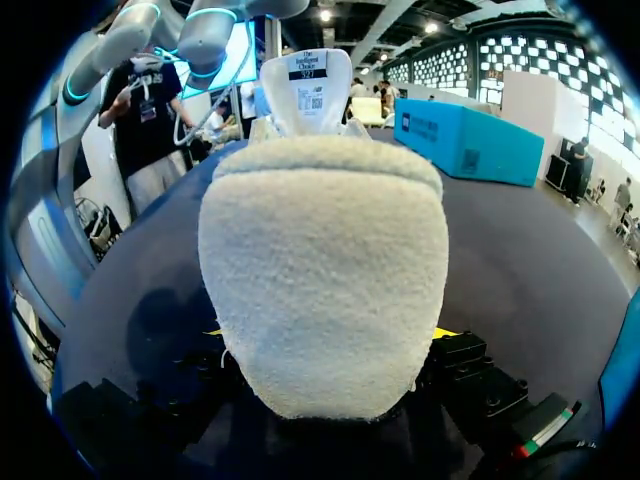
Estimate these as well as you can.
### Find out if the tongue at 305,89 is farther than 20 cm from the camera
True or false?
false

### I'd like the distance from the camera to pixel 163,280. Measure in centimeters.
16.5 cm

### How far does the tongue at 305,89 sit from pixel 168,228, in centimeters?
27.2 cm

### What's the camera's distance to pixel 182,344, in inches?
4.5 in

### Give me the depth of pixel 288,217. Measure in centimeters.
4.5 cm

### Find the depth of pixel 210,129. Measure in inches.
117.9 in

